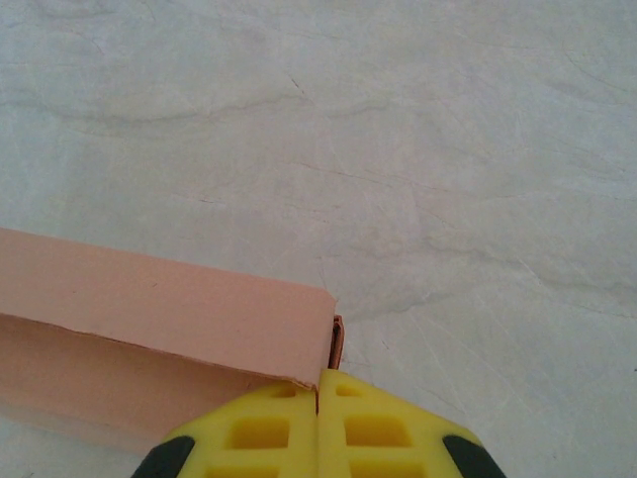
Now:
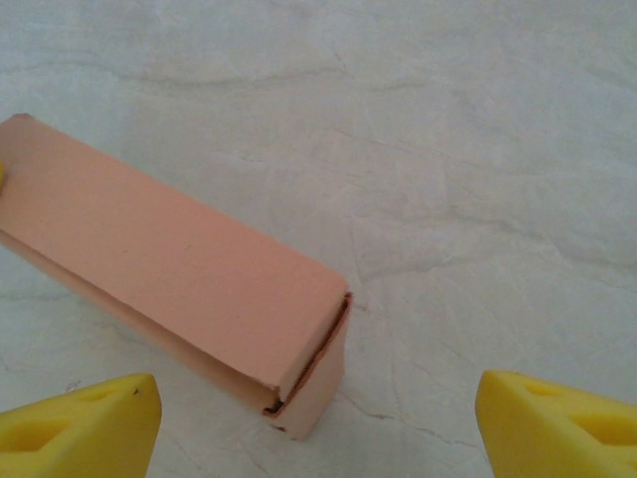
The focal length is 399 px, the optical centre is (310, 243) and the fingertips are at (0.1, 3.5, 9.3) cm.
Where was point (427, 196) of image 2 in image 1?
[399, 228]
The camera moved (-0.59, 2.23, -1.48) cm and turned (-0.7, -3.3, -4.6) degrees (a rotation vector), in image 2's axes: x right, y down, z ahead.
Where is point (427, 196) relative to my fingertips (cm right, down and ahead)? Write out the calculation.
Same point in image 1: (399, 228)
Lens distortion: small
Corrected for the turn = (399, 228) rotated by (0.7, 3.3, 4.6) degrees = (425, 231)
Disparity in y = 231 - 196 = 35 px
Pixels from centre = 231 - 243 = -12 px
Depth = (focal length · move down - pixels from centre · move ahead) / disparity = (399 · 2.23 - (-12) · (-1.48)) / 35 = (889.77 - 17.76) / 35 = 872.01 / 35 = 24.9 cm
Right of the camera = (x - centre x) · depth / focal length = (427 - 310) · 24.9 / 399 = 7.3 cm
Down from the camera = (y - centre y) · depth / focal length = (196 - 243) · 24.9 / 399 = -2.9 cm
Offset = (right, down, depth) - fingertips = (7.3, -2.9, 24.9) - (0.1, 3.5, 9.3) = (7.2, -6.4, 15.6) cm
Between the fingers? no
